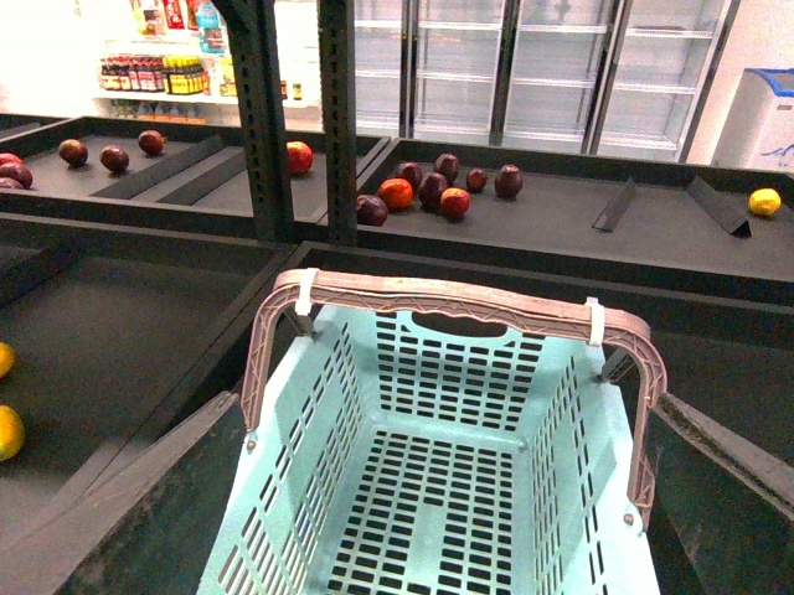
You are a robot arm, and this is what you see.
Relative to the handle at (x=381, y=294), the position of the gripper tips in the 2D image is lower.
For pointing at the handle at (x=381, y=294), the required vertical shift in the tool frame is down.
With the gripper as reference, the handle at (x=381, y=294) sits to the left.
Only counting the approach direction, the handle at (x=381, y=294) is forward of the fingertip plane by 8.8 in.
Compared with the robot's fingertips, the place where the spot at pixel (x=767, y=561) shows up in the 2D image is lower.
